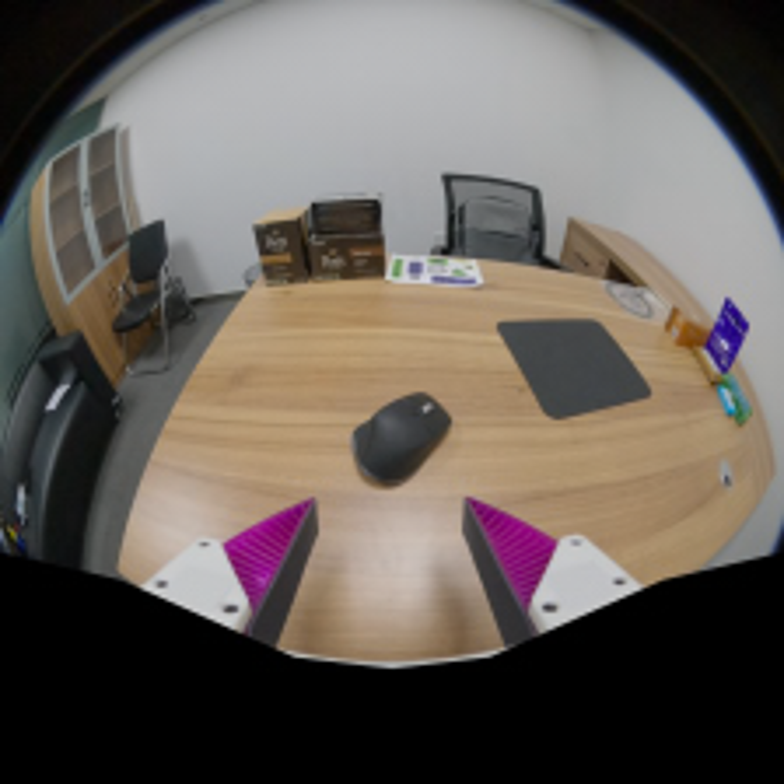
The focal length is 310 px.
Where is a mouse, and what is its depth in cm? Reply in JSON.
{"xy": [386, 446], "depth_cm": 29.4}
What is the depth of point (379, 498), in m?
0.29
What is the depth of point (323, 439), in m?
0.34
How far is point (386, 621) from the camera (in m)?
0.21
